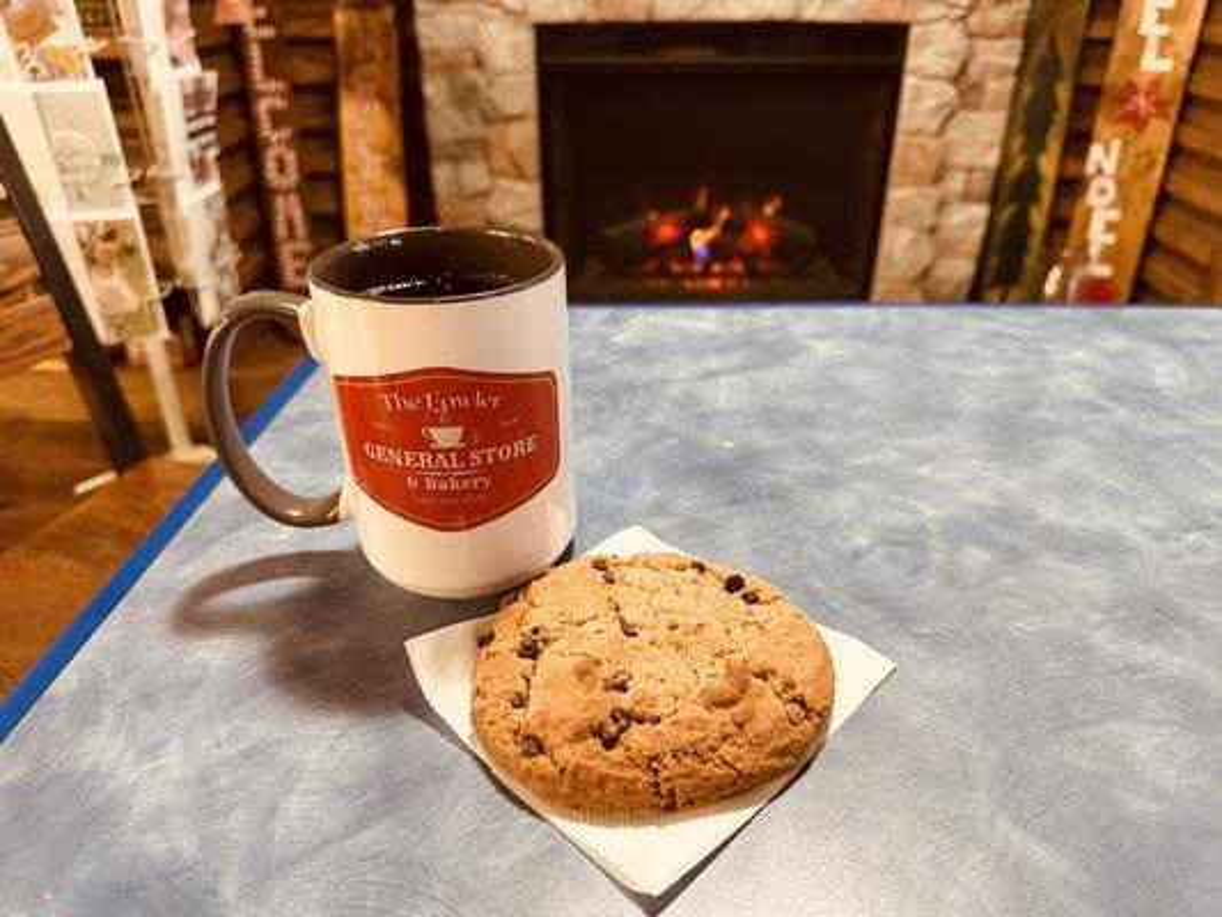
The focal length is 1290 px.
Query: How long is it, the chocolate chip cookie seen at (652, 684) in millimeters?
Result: About 108 mm
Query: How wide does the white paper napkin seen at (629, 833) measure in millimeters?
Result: About 112 mm
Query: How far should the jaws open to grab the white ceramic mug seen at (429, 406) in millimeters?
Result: About 118 mm
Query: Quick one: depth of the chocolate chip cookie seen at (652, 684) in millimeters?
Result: About 387 mm
